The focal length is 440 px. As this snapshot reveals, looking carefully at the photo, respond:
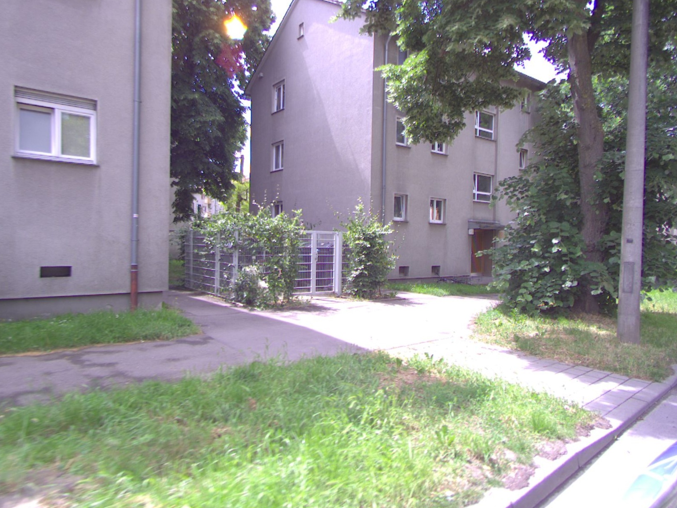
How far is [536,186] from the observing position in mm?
9634

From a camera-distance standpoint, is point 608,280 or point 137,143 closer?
point 137,143

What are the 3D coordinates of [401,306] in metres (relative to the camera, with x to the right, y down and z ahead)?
(1.42, 1.15, 10.26)

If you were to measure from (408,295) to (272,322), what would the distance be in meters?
5.98

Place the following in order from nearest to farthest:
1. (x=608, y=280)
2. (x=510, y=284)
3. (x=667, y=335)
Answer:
(x=667, y=335), (x=608, y=280), (x=510, y=284)

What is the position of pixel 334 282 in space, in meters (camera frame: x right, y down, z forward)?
(-0.13, 0.74, 11.90)

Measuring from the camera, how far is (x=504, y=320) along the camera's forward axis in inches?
329

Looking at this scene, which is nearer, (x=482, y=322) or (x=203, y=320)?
(x=203, y=320)

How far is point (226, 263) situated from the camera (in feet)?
34.6

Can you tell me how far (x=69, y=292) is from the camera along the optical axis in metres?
6.91

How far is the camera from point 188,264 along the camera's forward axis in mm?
12705

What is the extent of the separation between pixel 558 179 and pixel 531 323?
13.1 feet

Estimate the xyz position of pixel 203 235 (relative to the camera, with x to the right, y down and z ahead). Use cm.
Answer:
(-368, -49, 1167)

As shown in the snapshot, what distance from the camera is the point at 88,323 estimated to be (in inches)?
231

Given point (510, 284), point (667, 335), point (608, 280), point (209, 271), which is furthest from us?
point (209, 271)

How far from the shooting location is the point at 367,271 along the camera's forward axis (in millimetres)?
11388

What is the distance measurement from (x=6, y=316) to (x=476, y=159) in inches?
717

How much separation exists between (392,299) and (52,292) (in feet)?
25.2

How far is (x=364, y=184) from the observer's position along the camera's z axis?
53.2 feet

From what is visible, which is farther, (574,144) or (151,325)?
(574,144)

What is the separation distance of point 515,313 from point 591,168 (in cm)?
321

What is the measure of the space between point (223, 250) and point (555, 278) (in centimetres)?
690

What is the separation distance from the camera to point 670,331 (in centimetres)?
732
